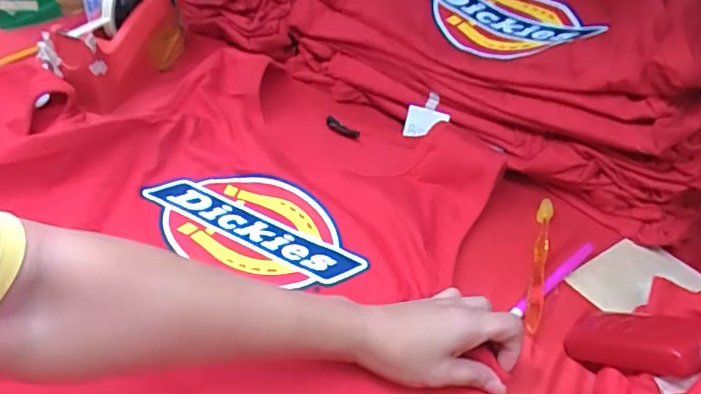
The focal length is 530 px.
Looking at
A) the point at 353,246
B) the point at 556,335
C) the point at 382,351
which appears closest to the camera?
the point at 382,351

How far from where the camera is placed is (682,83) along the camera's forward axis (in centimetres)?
45.5

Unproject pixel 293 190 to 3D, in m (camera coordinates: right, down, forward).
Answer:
(-0.059, -0.006, 0.549)

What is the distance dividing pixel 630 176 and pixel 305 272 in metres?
0.34

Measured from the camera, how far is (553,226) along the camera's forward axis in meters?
0.55

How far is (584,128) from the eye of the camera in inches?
21.92

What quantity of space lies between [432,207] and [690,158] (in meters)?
0.24

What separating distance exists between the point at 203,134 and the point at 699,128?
19.72 inches

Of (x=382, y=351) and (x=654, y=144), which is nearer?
(x=382, y=351)

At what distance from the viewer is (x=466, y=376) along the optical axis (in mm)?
395

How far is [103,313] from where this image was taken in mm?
284

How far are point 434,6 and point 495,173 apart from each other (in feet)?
0.76

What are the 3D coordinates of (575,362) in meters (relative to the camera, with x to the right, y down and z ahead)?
(0.182, 0.134, 0.434)

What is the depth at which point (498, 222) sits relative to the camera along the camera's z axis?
536 millimetres

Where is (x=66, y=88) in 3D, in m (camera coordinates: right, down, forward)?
(-0.304, -0.117, 0.573)

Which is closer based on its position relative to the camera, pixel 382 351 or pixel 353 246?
pixel 382 351

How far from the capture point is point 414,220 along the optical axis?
1.745 ft

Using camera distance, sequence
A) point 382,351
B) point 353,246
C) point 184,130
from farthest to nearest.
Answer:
point 184,130 > point 353,246 > point 382,351

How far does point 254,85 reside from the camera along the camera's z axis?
0.68m

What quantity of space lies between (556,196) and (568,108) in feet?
0.31

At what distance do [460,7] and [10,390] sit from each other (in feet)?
2.00

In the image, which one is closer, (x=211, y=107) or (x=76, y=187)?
(x=76, y=187)

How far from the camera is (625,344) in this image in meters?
0.40
